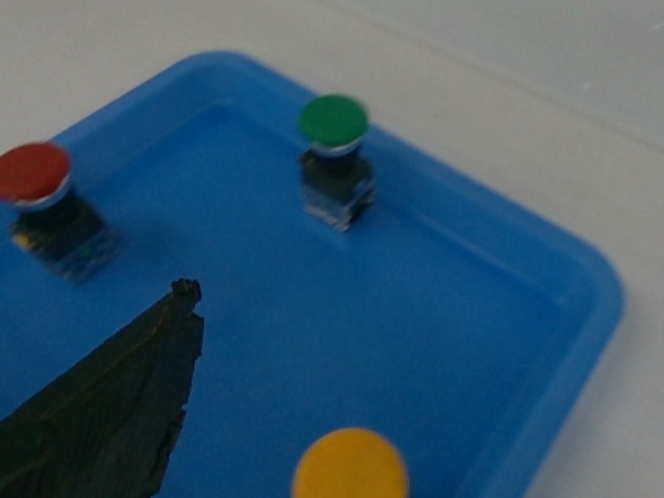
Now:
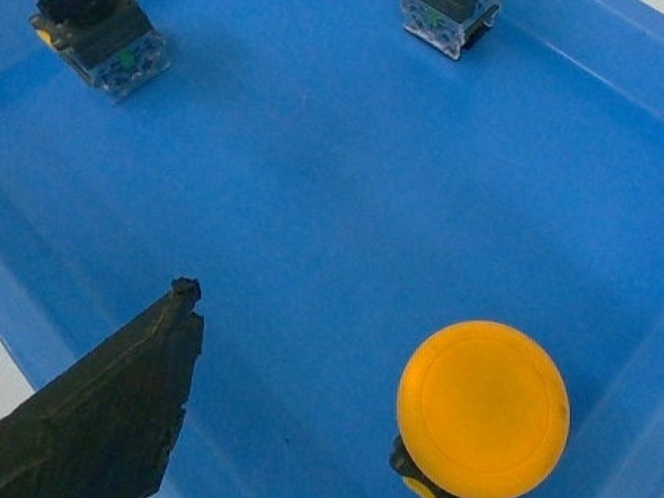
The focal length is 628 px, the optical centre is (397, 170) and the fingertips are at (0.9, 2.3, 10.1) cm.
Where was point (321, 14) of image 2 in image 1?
[238, 201]
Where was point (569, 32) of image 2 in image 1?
[428, 203]
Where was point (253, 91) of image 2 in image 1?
[186, 267]
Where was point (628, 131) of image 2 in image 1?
[476, 275]
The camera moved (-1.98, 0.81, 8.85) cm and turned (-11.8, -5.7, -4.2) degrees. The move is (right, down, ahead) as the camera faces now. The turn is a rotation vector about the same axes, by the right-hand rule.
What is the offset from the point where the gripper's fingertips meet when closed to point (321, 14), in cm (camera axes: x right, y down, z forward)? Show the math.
In image 1: (238, 201)
Lens distortion: small
Without the rotation = (238, 201) rotated by (11.8, 5.7, 4.2) degrees = (305, 62)
Parallax in y = 62 - 14 = 48 px
Pixels from centre = 62 - 170 = -108 px
Depth = (focal length * move down - pixels from centre * move ahead) / parallax = (628 * 0.81 - (-108) * 8.85) / 48 = (508.68 - (-955.8)) / 48 = 1464.48 / 48 = 30.5 cm
Right of the camera = (x - centre x) * depth / focal length = (321 - 397) * 30.5 / 628 = -3.7 cm
Down from the camera = (y - centre y) * depth / focal length = (14 - 170) * 30.5 / 628 = -7.6 cm
From the fingertips = (right, down, depth) - fingertips = (-3.7, -7.6, 30.5) - (0.9, 2.3, 10.1) = (-4.6, -9.9, 20.4) cm
If I closed now, would that point be between the fingertips? no
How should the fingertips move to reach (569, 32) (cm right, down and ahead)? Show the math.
In image 1: (428, 203)
Lens distortion: small
Without the rotation = (428, 203) rotated by (11.8, 5.7, 4.2) degrees = (494, 77)
Parallax in x = 494 - 569 = -75 px
Pixels from centre = 494 - 397 = 97 px
Depth = (focal length * move right - pixels from centre * move ahead) / parallax = (628 * (-1.98) - 97 * 8.85) / (-75) = (-1243.44 - 858.45) / (-75) = -2101.89 / (-75) = 28.0 cm
Right of the camera = (x - centre x) * depth / focal length = (569 - 397) * 28.0 / 628 = 7.7 cm
Down from the camera = (y - centre y) * depth / focal length = (32 - 170) * 28.0 / 628 = -6.2 cm
From the fingertips = (right, down, depth) - fingertips = (7.7, -6.2, 28.0) - (0.9, 2.3, 10.1) = (6.8, -8.5, 17.9) cm
If I closed now, would that point be between the fingertips? no
